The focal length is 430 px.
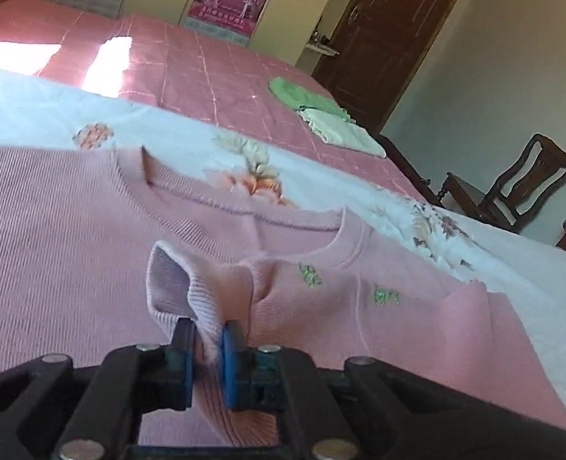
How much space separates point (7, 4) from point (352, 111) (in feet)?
8.86

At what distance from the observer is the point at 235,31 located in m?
2.30

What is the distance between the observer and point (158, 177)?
284 millimetres

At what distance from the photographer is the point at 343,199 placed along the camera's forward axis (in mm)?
401

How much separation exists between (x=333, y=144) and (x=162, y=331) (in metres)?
1.19

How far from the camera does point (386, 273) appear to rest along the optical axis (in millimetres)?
336

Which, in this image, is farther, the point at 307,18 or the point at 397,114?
the point at 397,114

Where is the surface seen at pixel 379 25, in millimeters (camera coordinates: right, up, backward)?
(784, 1543, -2976)

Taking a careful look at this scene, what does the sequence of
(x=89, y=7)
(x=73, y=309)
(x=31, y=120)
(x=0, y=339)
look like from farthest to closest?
1. (x=89, y=7)
2. (x=31, y=120)
3. (x=73, y=309)
4. (x=0, y=339)

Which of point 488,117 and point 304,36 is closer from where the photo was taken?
point 304,36

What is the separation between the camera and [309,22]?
94.34 inches

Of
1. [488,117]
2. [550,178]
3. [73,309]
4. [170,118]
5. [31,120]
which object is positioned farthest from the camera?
[488,117]

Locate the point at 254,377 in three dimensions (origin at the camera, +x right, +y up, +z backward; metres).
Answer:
(-0.006, -0.037, -0.104)

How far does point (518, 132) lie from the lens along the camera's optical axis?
2520 mm

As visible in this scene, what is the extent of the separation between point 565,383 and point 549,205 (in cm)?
233.4

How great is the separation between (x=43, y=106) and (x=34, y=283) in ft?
0.59

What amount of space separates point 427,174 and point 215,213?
3.22 m

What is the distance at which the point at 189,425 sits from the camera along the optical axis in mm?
155

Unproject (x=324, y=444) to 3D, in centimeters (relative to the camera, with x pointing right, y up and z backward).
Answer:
(0.8, -3.4, -6.3)

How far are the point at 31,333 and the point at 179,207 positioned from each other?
0.453 feet

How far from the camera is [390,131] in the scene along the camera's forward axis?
367.8 centimetres

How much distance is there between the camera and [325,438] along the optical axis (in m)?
0.07
